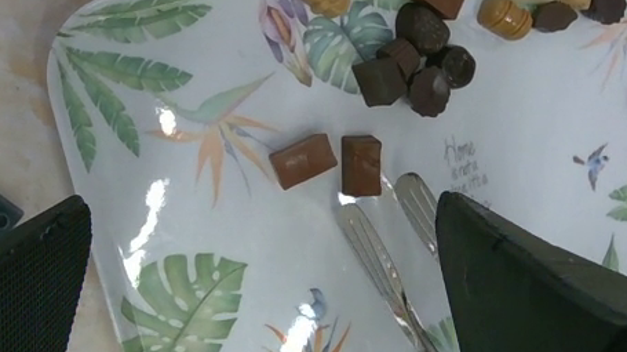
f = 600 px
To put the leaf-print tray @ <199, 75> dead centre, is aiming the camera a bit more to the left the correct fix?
yes

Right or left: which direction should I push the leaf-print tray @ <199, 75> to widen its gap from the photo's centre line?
left

